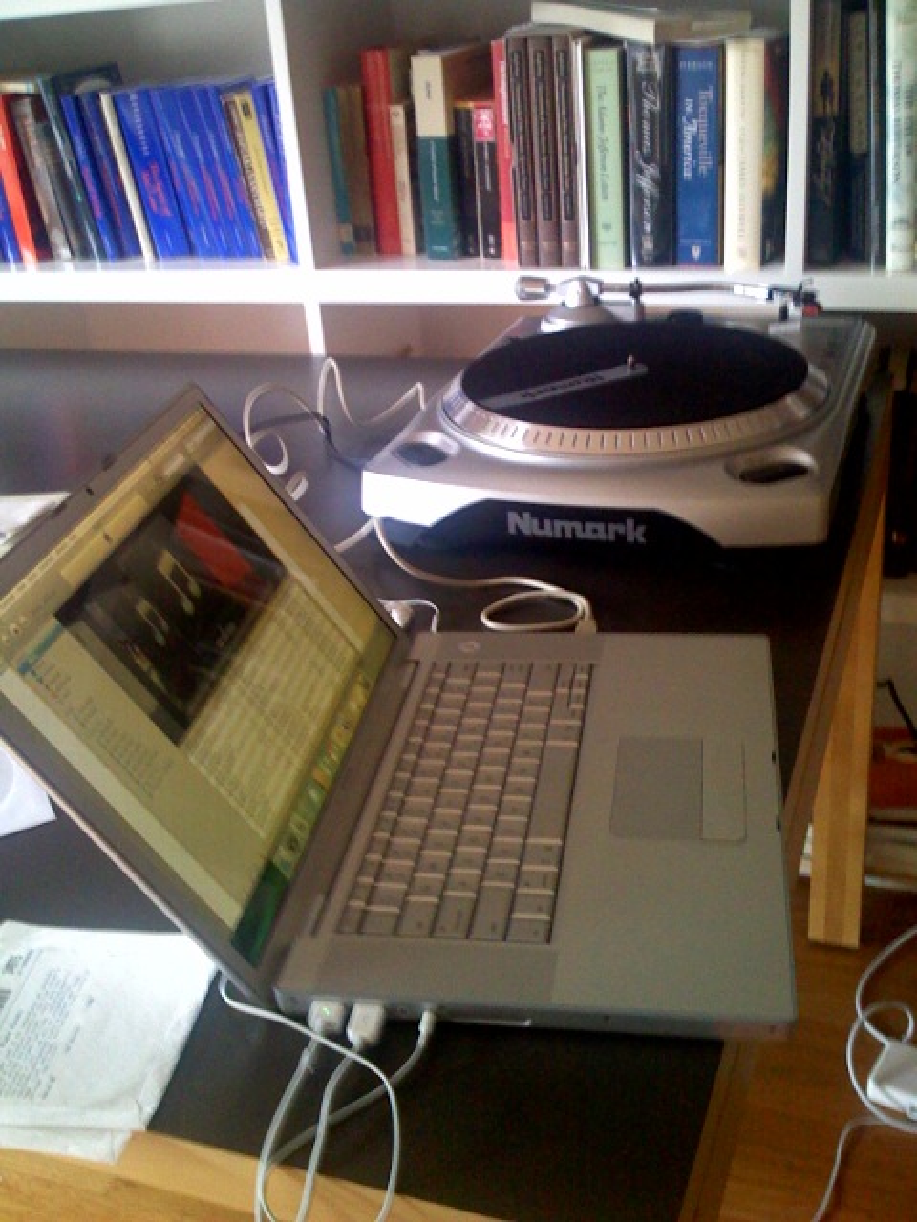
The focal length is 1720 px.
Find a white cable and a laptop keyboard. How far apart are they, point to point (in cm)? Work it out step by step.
White cable: at (501, 604), depth ≈ 133.3 cm
Laptop keyboard: at (476, 808), depth ≈ 110.7 cm
Offset across the image ≈ 13.5 cm
Depth offset = 133.3 - 110.7 = 22.6 cm
Distance = √(offset across the image² + depth offset²) = √(13.5² + 22.6²) = 26.3 cm
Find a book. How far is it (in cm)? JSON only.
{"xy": [755, 149], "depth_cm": 177.5}
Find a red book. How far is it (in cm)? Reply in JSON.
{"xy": [503, 151], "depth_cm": 190.6}
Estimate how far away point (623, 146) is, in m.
1.824
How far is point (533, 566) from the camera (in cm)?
139.9
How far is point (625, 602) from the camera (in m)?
1.335
